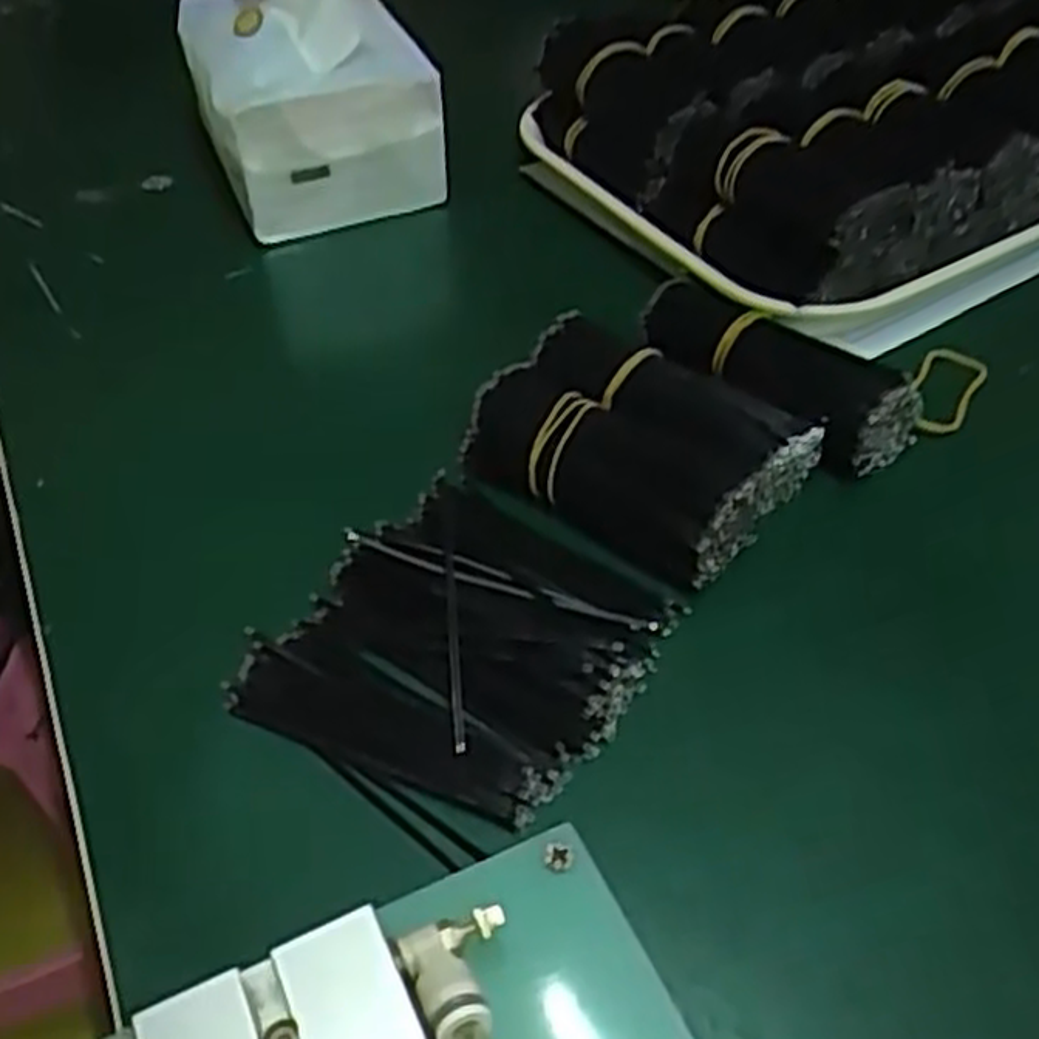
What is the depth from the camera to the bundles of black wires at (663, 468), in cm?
38.2
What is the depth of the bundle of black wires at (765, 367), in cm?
40.6
